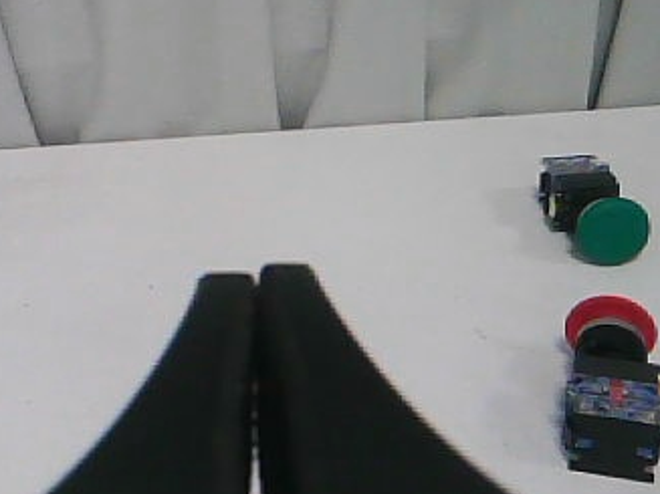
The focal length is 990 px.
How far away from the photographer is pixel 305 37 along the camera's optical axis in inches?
26.11

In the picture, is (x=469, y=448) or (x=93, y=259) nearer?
(x=469, y=448)

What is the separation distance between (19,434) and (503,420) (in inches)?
8.28

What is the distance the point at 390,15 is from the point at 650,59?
0.192m

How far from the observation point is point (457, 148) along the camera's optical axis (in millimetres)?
668

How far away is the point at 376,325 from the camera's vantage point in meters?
0.505

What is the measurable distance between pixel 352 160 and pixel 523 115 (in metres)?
0.140

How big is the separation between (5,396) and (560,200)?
12.26 inches

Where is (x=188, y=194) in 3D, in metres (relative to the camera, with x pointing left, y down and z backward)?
(0.089, -0.033, -0.619)

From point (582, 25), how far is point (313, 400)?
0.631 meters

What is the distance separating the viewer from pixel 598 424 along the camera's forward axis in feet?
1.342

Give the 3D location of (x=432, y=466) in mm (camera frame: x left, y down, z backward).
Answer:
(-8, 17, -81)

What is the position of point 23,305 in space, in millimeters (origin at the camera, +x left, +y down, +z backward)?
(162, 31, -523)

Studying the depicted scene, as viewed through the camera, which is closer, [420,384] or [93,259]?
[420,384]

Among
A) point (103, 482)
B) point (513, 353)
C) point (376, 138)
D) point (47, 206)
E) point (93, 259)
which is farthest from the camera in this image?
point (376, 138)

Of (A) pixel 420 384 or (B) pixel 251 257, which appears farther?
(B) pixel 251 257

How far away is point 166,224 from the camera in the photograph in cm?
58.9

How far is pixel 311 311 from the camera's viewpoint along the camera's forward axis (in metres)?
0.113

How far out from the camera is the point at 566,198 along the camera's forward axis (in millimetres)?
563

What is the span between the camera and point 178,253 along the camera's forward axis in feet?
1.842

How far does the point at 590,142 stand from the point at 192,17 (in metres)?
0.279

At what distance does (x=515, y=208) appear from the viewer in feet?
1.973

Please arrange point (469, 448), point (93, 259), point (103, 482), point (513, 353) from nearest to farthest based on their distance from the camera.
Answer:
point (103, 482) → point (469, 448) → point (513, 353) → point (93, 259)
